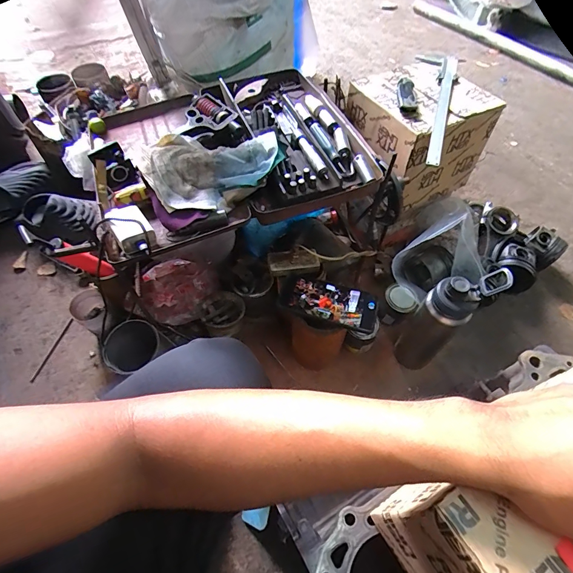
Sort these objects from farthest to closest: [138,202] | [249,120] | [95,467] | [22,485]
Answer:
[249,120], [138,202], [95,467], [22,485]

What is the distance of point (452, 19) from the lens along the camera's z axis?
1.542 metres

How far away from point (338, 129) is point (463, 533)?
1.838ft

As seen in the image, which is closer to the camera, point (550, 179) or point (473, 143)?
point (473, 143)

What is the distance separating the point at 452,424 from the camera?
0.719 ft

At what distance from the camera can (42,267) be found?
0.920m

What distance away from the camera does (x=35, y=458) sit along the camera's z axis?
19.0 cm

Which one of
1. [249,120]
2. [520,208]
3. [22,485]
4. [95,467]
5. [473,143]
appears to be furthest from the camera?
[520,208]

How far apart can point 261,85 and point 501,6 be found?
4.898 ft

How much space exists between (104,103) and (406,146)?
652 millimetres

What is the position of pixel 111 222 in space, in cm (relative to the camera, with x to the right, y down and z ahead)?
(-23.3, -8.5, 46.8)

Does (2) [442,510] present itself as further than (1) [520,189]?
No

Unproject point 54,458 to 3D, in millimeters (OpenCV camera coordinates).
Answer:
(-129, 96, 195)

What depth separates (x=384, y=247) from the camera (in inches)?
35.87

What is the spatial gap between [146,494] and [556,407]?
0.875 ft

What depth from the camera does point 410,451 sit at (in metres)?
0.210

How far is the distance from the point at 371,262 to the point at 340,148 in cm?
35.1

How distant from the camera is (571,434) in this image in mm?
201

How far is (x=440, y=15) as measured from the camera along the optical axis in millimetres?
1591

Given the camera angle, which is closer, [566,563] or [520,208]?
[566,563]

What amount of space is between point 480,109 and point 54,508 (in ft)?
2.629

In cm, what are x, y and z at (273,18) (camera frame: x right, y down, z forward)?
(-3.0, -60.9, 79.7)

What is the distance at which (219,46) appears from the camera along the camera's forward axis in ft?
2.563
